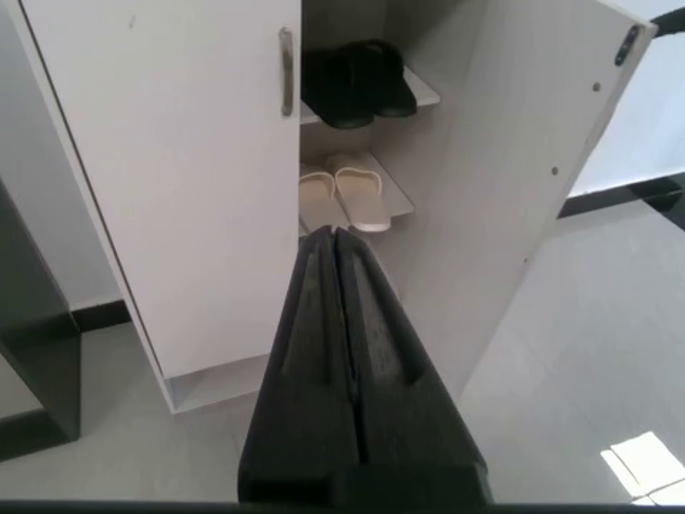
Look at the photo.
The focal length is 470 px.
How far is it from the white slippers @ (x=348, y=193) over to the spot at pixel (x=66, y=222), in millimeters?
~588 millimeters.
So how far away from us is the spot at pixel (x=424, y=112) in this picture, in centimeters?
~83.9 centimeters.
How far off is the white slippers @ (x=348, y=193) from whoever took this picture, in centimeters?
~93.9 centimeters.
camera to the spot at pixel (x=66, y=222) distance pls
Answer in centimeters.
~91.7 centimeters.
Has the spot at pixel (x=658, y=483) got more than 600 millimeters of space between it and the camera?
Yep.
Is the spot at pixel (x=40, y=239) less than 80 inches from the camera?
Yep.
